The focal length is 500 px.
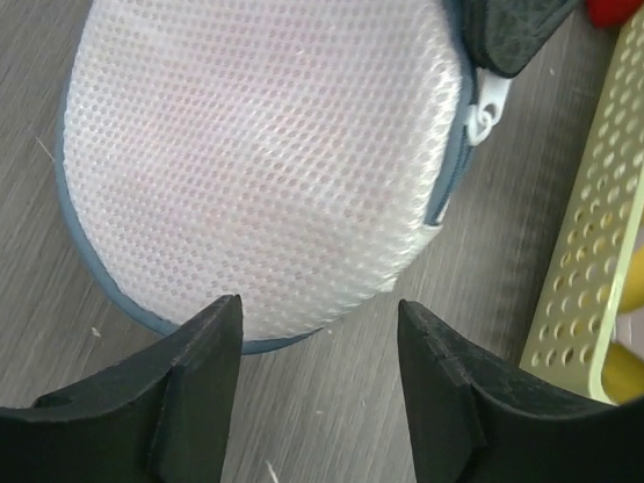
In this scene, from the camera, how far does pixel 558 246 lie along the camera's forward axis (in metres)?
0.29

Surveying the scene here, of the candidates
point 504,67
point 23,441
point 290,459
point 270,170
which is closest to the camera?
point 23,441

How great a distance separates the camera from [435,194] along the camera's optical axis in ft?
0.43

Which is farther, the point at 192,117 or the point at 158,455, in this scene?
the point at 192,117

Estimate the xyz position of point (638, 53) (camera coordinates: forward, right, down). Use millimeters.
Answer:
(300, 192, -113)

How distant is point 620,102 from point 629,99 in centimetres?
1.3

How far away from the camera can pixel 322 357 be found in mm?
274

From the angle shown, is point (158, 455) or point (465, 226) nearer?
point (158, 455)

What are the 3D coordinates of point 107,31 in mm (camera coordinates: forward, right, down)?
(196, -84, -82)

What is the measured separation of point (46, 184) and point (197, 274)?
0.17m

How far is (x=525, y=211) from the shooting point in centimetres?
30.9

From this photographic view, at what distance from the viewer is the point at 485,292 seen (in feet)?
0.96

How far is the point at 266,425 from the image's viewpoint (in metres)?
0.26

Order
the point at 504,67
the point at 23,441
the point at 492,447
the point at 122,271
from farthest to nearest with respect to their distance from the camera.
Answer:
the point at 122,271 → the point at 504,67 → the point at 492,447 → the point at 23,441

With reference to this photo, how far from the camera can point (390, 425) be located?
269 millimetres

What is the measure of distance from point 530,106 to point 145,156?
0.838 ft

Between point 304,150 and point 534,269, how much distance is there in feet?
0.67

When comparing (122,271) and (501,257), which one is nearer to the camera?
(122,271)

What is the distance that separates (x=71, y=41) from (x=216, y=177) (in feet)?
0.67

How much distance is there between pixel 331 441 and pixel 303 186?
0.17 meters

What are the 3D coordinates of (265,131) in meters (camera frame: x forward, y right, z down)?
(0.160, -0.018, -0.035)

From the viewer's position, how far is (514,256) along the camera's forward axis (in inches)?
11.87

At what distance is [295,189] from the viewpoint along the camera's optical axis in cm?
15.2
